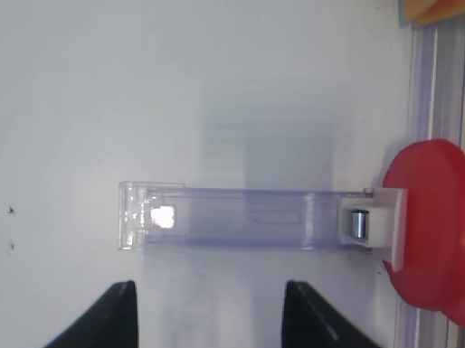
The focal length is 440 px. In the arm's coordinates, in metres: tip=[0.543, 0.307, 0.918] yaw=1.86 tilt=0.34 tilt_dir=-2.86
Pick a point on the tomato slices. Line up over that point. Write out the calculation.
Tomato slices: at (431, 239)
Going straight down, the gripper lands at: (206, 235)
Gap right in the picture ≈ 0.098 m
Gap up in the picture ≈ 0.006 m
Picture right, in the arm's axes = (cos(yaw), sin(yaw)) = (cos(1.86), sin(1.86)) = (-0.285, 0.958)
Picture up, in the arm's axes = (-sin(yaw), cos(yaw)) = (-0.958, -0.285)
Move = gap right · picture right + gap up · picture up = 0.098 · (-0.285, 0.958) + 0.006 · (-0.958, -0.285) = (-0.034, 0.092) m
Goal = tip + move = (0.543, 0.307) + (-0.034, 0.092) = (0.509, 0.399) m
Length of the move = √((-0.034)² + 0.092²) = 0.098 m
Already lined up (within 0.02 m)? 0.098 ≥ 0.02, so no
